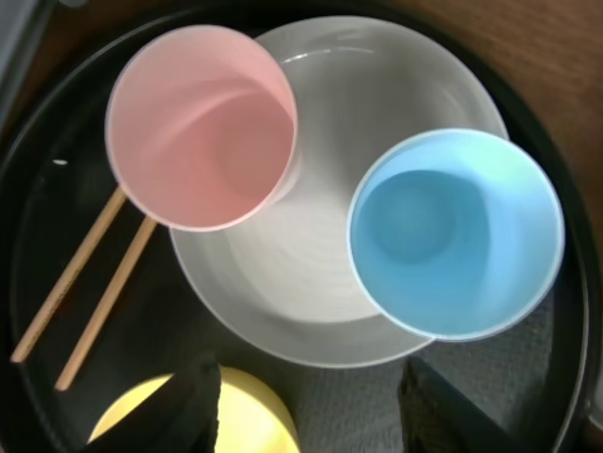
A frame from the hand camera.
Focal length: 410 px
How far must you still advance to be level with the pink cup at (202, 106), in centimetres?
Something like 13.6 cm.
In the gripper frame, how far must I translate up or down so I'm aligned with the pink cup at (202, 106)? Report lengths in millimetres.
The TCP, moving up or down in the tool frame to center on the pink cup at (202, 106), needs to go 41 mm up.
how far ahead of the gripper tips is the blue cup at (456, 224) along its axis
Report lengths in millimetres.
Around 134 mm forward.
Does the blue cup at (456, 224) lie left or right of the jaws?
For the blue cup at (456, 224), it's right.
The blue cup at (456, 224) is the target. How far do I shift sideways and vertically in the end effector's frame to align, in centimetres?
Move 8.2 cm to the right and 2.2 cm down.
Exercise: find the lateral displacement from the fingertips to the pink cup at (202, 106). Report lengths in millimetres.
Probably 52 mm to the left.
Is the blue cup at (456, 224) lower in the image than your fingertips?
No.
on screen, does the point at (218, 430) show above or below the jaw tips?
In the frame, the point at (218, 430) is below the jaw tips.
